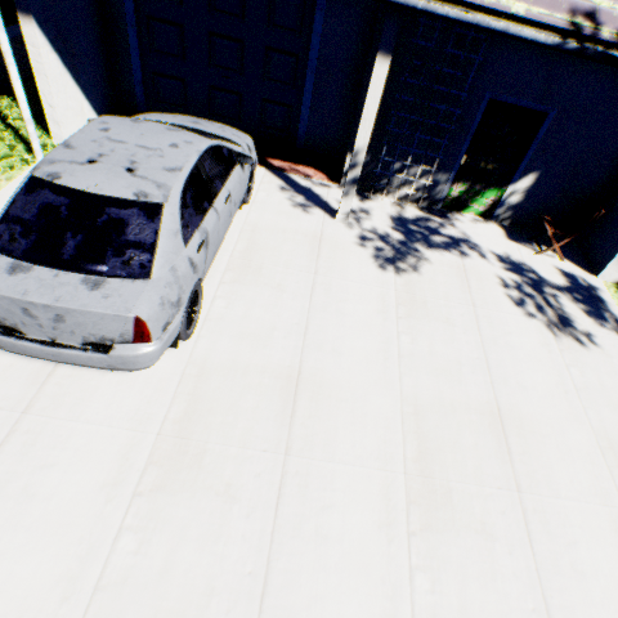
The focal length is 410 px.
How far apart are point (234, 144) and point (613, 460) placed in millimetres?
6539

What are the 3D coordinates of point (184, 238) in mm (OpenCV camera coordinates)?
(-1281, -734, 4403)

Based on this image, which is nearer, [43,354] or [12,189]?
[43,354]

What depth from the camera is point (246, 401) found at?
453cm

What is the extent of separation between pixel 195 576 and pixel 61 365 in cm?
254

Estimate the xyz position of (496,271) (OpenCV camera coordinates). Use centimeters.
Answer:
(329, -66, 699)

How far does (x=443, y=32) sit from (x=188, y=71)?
4.89 metres

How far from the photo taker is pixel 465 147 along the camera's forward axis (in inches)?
284

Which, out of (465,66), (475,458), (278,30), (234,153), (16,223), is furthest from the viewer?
(278,30)

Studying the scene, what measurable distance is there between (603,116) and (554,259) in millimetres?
2509

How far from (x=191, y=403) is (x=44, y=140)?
5.88 metres

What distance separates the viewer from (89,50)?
7507 mm

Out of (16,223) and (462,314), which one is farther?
(462,314)

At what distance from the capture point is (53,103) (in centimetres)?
692

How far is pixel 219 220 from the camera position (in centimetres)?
518

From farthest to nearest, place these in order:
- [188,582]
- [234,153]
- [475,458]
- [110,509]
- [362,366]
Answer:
[234,153] → [362,366] → [475,458] → [110,509] → [188,582]

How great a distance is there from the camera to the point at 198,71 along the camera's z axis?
818 cm

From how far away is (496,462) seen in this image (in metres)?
4.45

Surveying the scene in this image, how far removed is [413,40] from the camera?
6.07m

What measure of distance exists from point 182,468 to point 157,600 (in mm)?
1021

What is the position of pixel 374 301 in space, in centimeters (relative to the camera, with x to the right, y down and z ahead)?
(96, -10, 594)

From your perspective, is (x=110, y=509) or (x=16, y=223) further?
(x=16, y=223)

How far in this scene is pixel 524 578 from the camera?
12.1 ft
